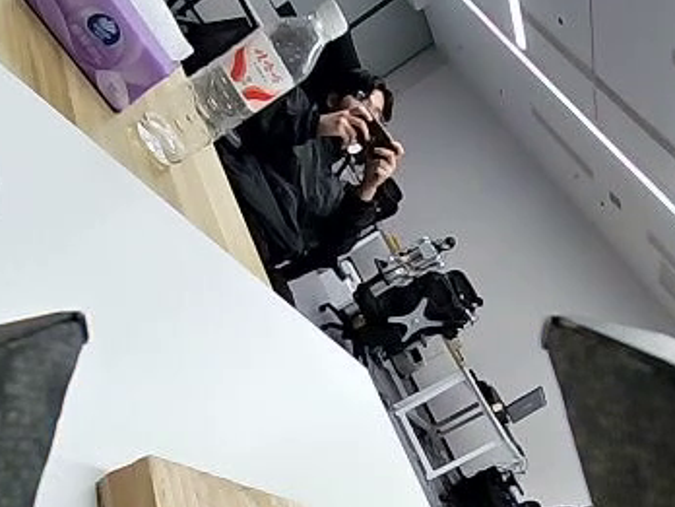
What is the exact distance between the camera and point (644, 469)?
68mm

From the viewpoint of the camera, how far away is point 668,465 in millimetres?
64

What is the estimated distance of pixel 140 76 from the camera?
0.547 m

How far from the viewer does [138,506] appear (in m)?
0.222

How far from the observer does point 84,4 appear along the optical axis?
0.513 m

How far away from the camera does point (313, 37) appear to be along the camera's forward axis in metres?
0.573

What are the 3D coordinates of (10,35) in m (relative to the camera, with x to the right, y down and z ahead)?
(-0.249, -0.165, 0.439)

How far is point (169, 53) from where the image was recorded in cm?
58.7

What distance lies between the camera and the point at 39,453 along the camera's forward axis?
7.8 cm

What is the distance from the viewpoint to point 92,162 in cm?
40.6

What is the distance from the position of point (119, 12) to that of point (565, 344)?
0.541 meters

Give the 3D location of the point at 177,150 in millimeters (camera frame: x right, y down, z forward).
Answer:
(-167, -107, 605)

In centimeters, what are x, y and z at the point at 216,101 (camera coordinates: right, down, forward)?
(-12.2, -15.1, 58.5)
